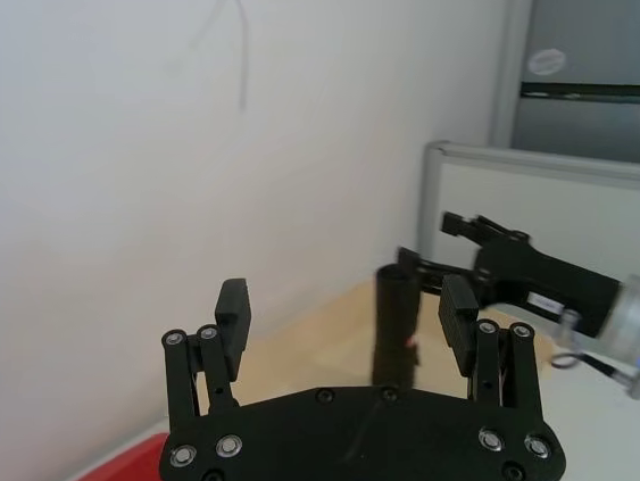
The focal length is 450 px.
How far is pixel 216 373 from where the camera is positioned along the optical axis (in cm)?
14.4

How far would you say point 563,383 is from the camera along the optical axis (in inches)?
23.20

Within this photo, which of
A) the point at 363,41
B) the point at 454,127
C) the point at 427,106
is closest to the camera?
the point at 363,41

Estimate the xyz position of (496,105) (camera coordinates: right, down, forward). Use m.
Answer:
(0.414, -0.317, 1.045)

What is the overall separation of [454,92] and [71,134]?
28.19 inches

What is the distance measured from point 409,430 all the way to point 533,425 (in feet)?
0.10

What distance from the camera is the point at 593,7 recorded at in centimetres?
89.0

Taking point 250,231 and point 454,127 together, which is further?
point 454,127

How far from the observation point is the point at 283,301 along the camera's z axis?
62.1cm

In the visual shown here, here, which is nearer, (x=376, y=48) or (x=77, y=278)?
(x=77, y=278)

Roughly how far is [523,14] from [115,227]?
979 millimetres

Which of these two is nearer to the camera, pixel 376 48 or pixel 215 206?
pixel 215 206

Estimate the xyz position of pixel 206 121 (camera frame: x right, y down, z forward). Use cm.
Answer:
(-11.5, -12.0, 45.9)

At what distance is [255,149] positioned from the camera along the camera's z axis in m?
0.52

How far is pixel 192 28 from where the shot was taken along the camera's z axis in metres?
0.41

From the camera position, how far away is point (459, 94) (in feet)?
2.92

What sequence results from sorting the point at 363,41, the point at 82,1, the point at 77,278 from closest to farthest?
1. the point at 82,1
2. the point at 77,278
3. the point at 363,41

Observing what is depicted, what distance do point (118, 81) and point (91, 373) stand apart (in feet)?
0.86

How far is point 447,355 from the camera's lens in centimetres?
58.8

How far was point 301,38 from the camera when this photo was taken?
524mm

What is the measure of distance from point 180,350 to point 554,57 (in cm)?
106.8

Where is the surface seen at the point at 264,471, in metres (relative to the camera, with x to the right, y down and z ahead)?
(-0.013, 0.052, 0.099)

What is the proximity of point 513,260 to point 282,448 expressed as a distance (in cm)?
25.9
